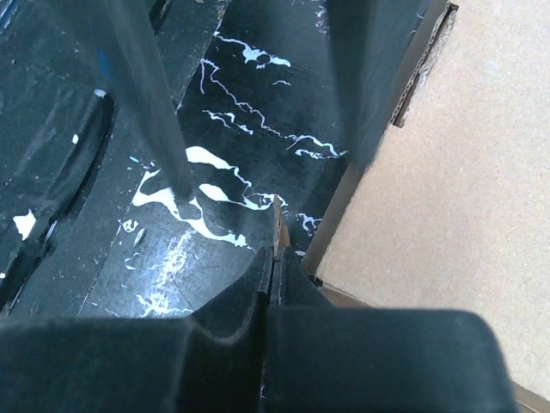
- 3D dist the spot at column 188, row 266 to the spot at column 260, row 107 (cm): 9
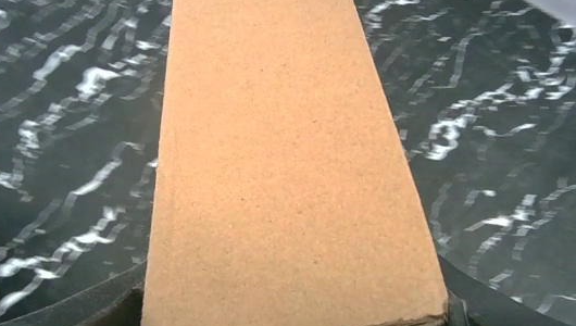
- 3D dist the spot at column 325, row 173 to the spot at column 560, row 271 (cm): 33
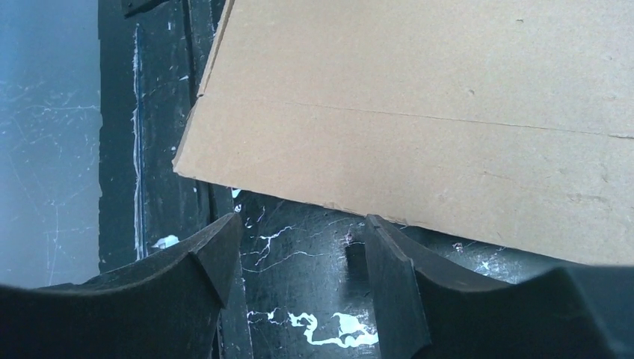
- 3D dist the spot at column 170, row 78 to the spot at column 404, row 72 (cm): 26
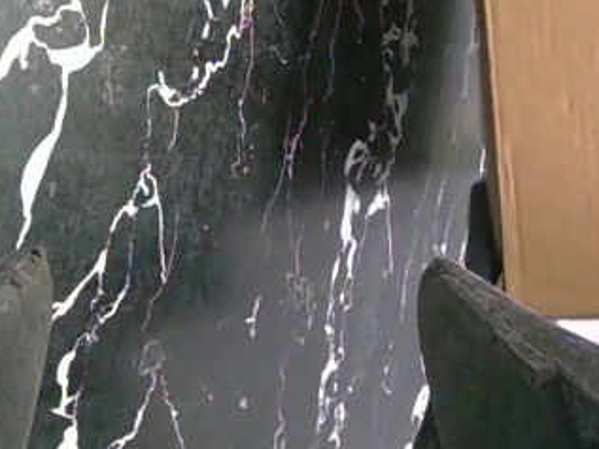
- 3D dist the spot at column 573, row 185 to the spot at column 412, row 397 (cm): 25
